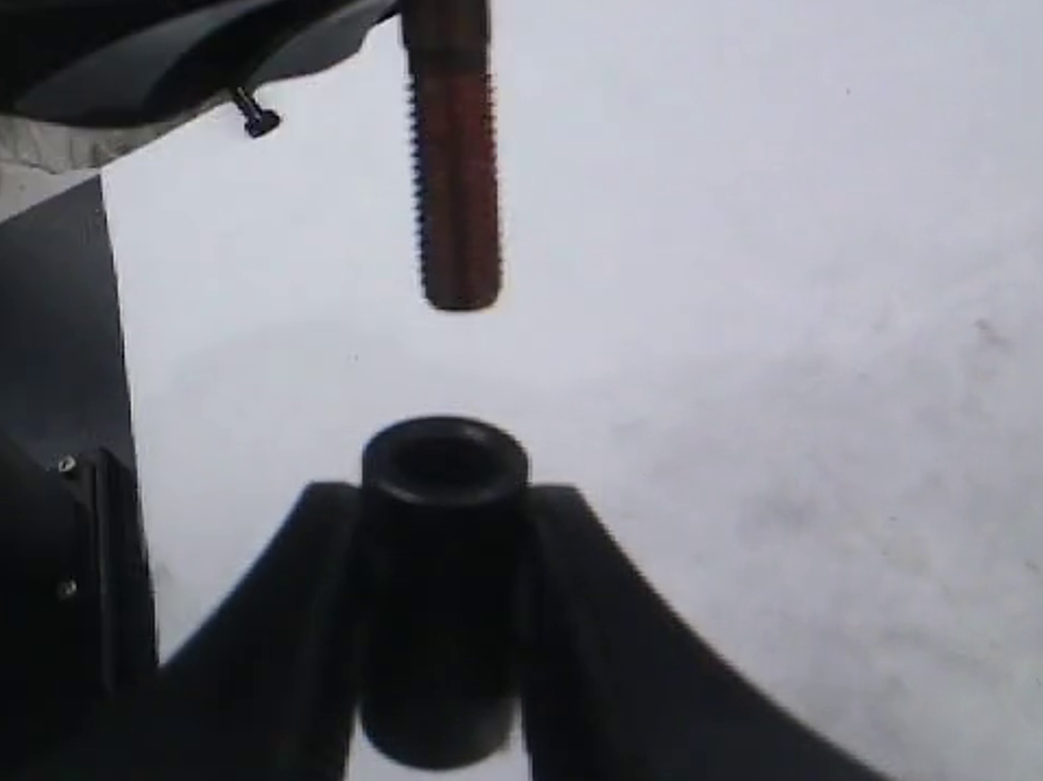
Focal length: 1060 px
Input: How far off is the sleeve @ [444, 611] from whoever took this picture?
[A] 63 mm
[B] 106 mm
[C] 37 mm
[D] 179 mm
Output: [B] 106 mm
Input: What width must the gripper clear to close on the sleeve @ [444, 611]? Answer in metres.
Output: 0.015 m.
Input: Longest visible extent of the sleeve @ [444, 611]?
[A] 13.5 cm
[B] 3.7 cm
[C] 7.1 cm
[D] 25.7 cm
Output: [B] 3.7 cm
